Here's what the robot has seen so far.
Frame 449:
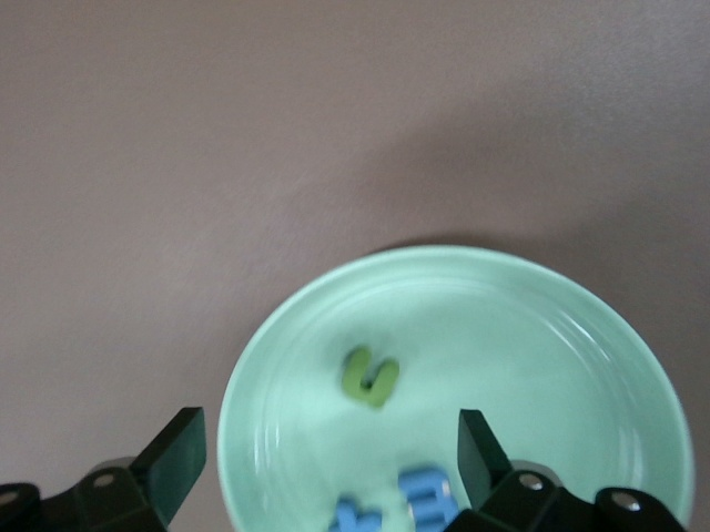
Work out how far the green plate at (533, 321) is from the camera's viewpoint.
~7 inches
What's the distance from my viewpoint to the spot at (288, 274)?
~8 inches
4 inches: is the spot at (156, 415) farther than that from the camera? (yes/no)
yes
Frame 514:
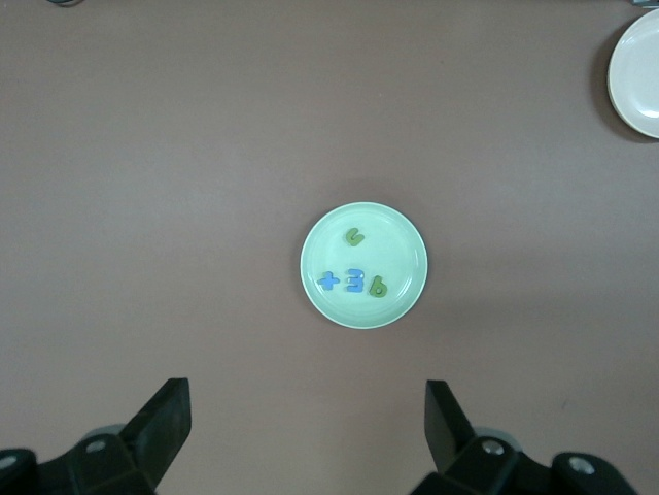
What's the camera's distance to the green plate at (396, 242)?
~25 inches
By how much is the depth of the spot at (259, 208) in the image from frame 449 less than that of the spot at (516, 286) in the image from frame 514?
18 inches
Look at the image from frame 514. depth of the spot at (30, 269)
~26 inches
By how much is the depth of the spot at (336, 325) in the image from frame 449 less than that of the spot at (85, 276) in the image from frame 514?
18 inches
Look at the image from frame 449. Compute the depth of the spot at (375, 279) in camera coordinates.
~7 inches
